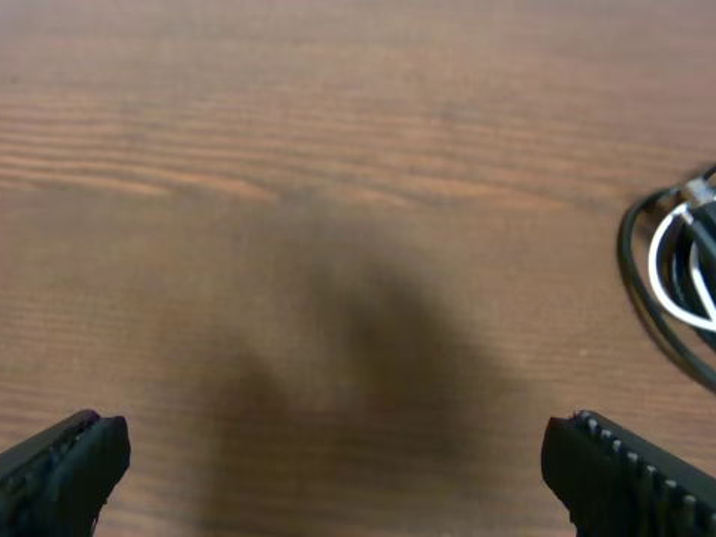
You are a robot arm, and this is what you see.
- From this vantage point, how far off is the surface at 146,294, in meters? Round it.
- The camera is 0.23 meters from the surface at 146,294.
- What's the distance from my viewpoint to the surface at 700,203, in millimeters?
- About 221 millimeters from the camera.
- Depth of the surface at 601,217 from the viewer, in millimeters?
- I'd say 265 millimeters.
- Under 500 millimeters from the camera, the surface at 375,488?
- Yes
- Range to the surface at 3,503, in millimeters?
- Close to 61 millimeters.
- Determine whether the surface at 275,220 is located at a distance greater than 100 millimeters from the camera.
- Yes
